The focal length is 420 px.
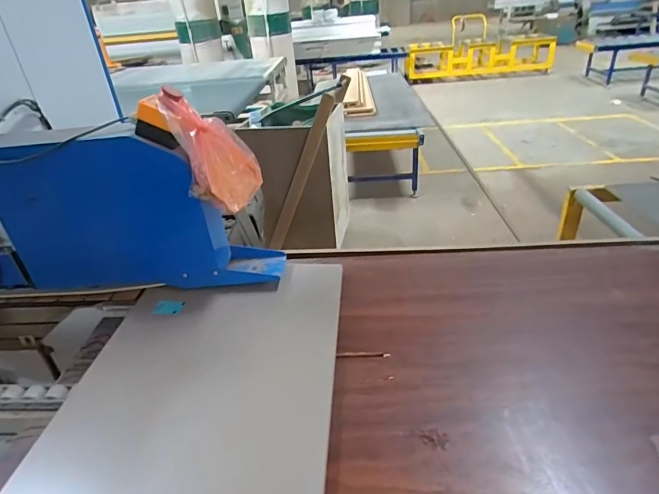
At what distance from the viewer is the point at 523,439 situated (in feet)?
2.12

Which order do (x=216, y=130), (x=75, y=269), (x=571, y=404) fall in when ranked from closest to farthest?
(x=571, y=404), (x=216, y=130), (x=75, y=269)

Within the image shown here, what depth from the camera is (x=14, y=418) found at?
760 mm

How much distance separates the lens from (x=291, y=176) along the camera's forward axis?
236.2cm

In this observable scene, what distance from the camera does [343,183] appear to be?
8.731ft

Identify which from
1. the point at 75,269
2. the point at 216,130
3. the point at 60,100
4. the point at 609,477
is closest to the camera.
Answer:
the point at 609,477

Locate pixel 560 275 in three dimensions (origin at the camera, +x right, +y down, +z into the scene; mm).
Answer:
(524, 65, 959)

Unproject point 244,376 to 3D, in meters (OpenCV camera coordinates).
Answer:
(-0.167, 0.256, 0.834)

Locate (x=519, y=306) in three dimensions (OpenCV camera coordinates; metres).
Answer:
(0.387, 0.120, 0.860)

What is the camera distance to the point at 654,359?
753 millimetres

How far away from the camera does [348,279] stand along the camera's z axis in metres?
0.98

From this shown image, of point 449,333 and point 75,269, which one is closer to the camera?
point 449,333

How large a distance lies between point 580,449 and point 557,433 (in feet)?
0.12

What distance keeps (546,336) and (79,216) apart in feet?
3.20

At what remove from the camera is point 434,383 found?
2.435 feet

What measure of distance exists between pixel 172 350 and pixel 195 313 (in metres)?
0.09

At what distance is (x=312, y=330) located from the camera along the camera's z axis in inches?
35.09

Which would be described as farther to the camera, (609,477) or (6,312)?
(6,312)

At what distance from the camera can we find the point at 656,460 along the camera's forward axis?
595 millimetres

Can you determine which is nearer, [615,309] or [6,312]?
[615,309]

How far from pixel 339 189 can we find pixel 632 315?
1.87 metres

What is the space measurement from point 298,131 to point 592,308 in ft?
5.71

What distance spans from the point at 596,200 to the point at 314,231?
4.578 feet
